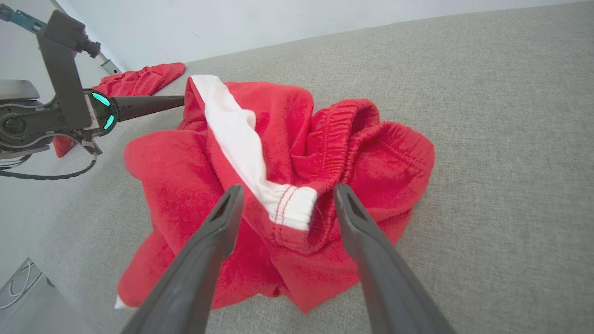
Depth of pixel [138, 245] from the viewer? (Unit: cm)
About 20.0 cm from the camera.
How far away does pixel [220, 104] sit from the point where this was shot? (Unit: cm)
I'd say 15.7 cm.
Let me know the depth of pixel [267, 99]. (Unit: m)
Approximately 0.146 m.
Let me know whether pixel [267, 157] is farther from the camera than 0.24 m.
No.
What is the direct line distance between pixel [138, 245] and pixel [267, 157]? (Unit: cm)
About 16.5 cm.
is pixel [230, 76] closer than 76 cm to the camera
Yes.
